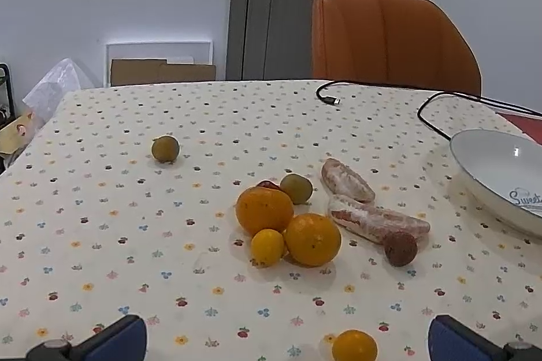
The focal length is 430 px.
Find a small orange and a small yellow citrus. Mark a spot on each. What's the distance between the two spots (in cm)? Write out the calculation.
Small orange: at (311, 236), depth ≈ 29.6 cm
Small yellow citrus: at (266, 246), depth ≈ 29.9 cm
Offset across the image ≈ 3.2 cm
Depth offset = 29.9 - 29.6 = 0.3 cm
Total distance = √(offset across the image² + depth offset²) = √(3.2² + 0.3²) = 3.2 cm
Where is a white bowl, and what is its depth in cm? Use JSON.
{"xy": [539, 192], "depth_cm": 44.5}
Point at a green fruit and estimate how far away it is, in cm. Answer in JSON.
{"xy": [164, 148], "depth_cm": 40.9}
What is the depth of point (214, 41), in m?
1.705
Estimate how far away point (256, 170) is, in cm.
42.0
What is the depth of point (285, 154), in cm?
45.6
